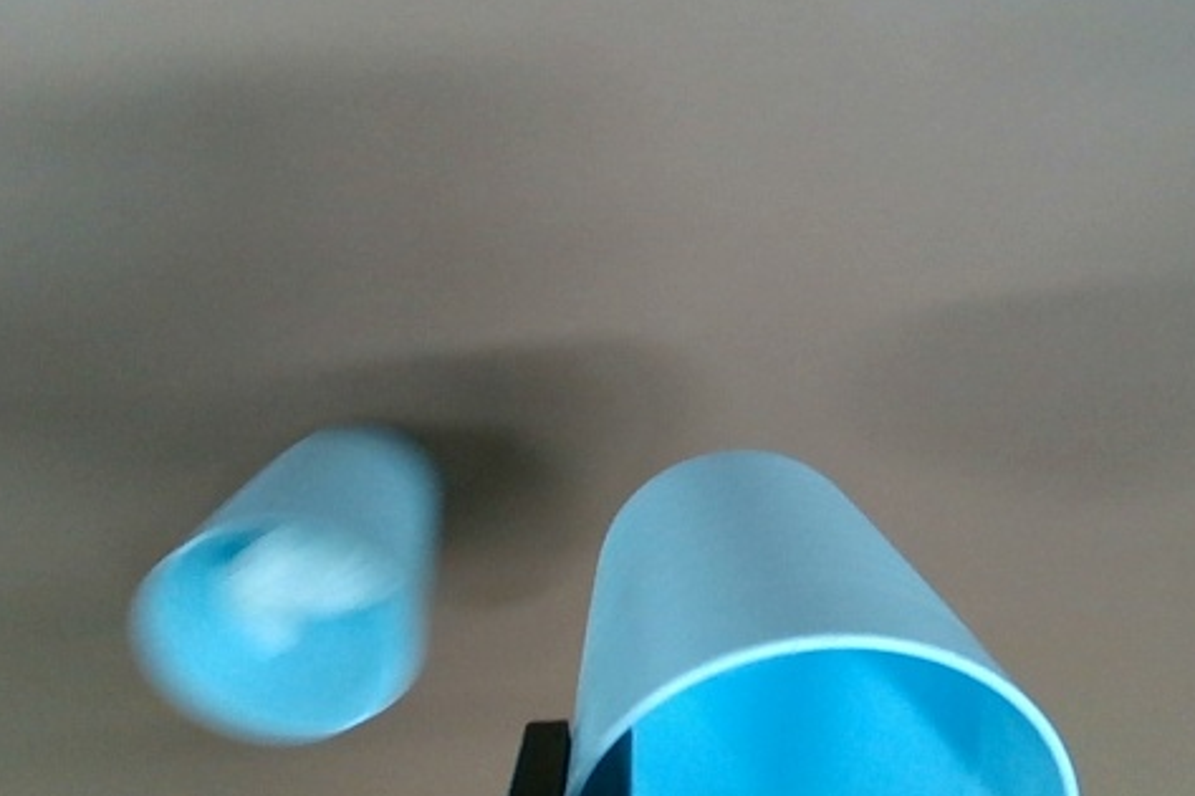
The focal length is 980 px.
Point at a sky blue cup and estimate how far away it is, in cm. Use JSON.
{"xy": [807, 706], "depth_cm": 20.8}
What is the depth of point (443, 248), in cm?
31.8
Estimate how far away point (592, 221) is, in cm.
31.4
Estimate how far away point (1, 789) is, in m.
0.41
